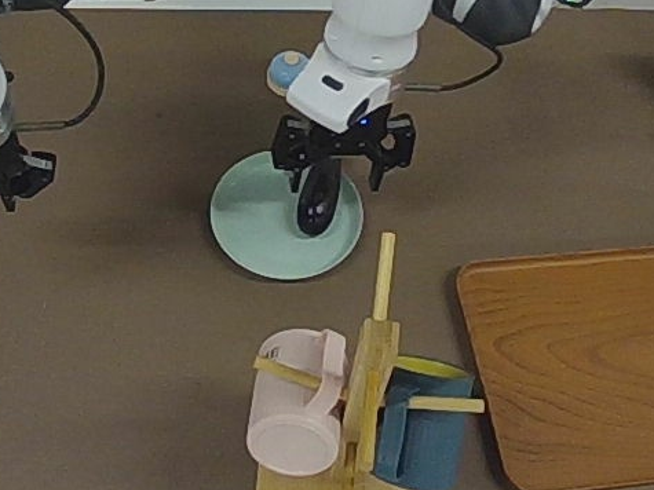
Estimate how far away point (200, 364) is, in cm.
92.4
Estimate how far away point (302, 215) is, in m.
1.006
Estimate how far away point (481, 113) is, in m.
1.137
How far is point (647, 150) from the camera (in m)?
1.103
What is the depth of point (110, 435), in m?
0.877
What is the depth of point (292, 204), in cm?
103.5
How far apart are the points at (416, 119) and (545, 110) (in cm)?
17.5
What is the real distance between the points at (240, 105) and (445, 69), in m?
0.294
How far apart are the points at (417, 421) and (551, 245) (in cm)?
41.2
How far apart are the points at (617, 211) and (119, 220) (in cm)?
61.3
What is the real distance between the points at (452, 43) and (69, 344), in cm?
67.4
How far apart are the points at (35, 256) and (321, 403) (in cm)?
45.9
